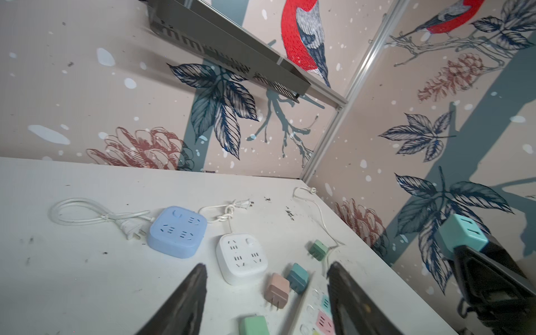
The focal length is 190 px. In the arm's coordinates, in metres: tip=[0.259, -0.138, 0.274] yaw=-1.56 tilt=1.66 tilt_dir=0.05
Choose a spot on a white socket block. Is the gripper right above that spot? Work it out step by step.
White socket block: pixel (243, 261)
Where the gripper would land: below the image
Offset right in the image ≈ 0.049 m
Offset up in the image ≈ 0.221 m
Image right, in the arm's axes = (cos(yaw), sin(yaw)) = (cos(-1.56), sin(-1.56)) = (0.011, -1.000)
Image up, in the arm's axes = (-sin(yaw), cos(yaw)) = (1.000, 0.011)
Move = offset right · image right + offset up · image up = 0.049 · (0.011, -1.000) + 0.221 · (1.000, 0.011) = (0.222, -0.047) m
Target = tip + move = (0.259, -0.138) + (0.222, -0.047) = (0.481, -0.185) m
Distance to move = √(0.222² + (-0.047)²) = 0.227 m
Lined up (within 0.02 m)? 0.227 ≥ 0.02, so no
